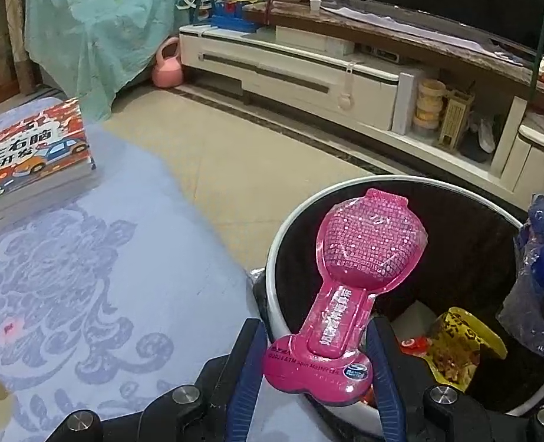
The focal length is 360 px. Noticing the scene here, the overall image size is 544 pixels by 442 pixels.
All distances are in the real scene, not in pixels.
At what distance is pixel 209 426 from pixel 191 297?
0.149 metres

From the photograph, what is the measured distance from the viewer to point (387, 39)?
1.023m

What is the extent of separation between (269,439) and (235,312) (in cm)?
7.6

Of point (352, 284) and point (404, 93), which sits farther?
point (404, 93)

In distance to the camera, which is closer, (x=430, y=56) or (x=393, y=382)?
(x=393, y=382)

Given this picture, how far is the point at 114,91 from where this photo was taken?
155.8 cm

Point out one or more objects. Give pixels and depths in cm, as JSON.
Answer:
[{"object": "round white trash bin", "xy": [296, 266], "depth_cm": 23.9}, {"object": "TV stand", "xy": [331, 78], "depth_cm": 119.9}, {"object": "pink plastic blister pack", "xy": [355, 284], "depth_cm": 12.8}, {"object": "floral blue cloth", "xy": [36, 308], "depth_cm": 21.4}]

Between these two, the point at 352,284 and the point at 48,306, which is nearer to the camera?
the point at 352,284

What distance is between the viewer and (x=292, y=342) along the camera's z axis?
4.48 inches

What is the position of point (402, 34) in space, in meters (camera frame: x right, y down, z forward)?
(0.401, -0.607, 1.007)

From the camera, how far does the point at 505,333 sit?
236mm

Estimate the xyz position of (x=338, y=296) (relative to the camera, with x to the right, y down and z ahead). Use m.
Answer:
(0.023, 0.027, 0.125)

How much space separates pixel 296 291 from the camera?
230 millimetres

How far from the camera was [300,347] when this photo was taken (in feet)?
0.368

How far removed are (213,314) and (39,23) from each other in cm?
225.8

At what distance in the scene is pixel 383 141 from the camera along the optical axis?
3.881 ft

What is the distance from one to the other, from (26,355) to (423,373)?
228 millimetres

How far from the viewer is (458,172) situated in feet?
3.400
